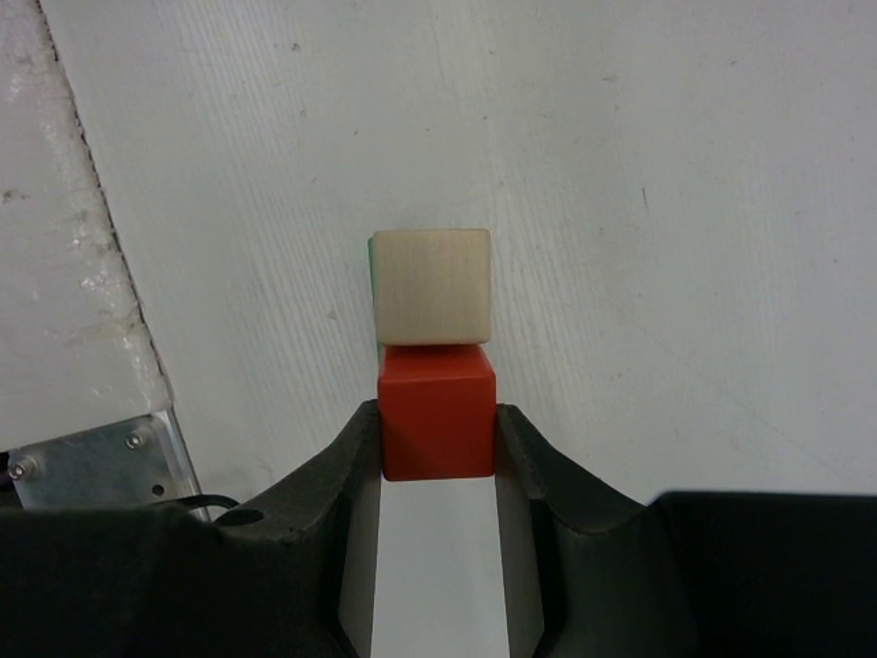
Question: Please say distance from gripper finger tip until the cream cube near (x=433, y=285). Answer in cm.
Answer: roughly 3.3 centimetres

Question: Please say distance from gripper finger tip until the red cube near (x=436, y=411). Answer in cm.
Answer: roughly 2.0 centimetres

